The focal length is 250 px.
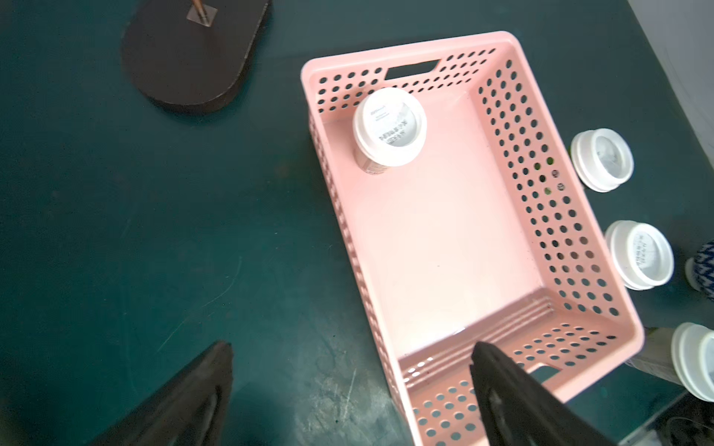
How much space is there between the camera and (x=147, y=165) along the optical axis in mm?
259

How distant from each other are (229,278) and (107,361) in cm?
11.8

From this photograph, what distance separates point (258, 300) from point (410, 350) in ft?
0.560

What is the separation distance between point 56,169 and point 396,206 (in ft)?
1.140

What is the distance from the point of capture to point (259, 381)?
244mm

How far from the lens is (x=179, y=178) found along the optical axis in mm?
263

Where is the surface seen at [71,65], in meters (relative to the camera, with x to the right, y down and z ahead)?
(-0.297, -0.148, 0.262)

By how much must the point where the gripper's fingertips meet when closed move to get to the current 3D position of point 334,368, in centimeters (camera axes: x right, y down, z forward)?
(-1.9, 9.8, 16.4)

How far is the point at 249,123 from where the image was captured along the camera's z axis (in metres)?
0.287

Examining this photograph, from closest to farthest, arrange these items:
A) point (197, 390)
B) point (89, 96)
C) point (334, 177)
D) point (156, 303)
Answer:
point (197, 390), point (334, 177), point (156, 303), point (89, 96)

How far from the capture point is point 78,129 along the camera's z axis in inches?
9.95

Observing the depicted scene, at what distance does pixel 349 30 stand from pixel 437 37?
5.13 inches

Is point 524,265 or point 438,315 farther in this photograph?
point 524,265

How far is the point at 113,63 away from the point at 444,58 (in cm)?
35.9

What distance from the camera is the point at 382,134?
23.3 cm

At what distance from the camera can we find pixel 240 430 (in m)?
0.235

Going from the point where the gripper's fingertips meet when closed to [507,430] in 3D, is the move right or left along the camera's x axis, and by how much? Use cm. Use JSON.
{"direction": "right", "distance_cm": 4.9}

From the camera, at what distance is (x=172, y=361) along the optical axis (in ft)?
0.767

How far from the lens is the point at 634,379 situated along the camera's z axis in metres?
0.326

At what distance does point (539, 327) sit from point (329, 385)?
25.7 cm

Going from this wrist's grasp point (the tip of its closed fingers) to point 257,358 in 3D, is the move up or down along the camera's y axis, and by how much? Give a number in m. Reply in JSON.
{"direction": "down", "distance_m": 0.082}

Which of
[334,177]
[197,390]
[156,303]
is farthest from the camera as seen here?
[156,303]

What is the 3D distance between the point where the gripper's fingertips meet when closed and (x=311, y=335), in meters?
0.183

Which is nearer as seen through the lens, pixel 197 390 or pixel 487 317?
pixel 197 390

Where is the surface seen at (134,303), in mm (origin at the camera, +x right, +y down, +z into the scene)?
(-207, 78, 236)

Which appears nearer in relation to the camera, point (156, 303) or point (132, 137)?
point (156, 303)

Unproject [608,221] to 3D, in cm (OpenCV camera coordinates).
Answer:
(37.5, 0.8, 36.5)
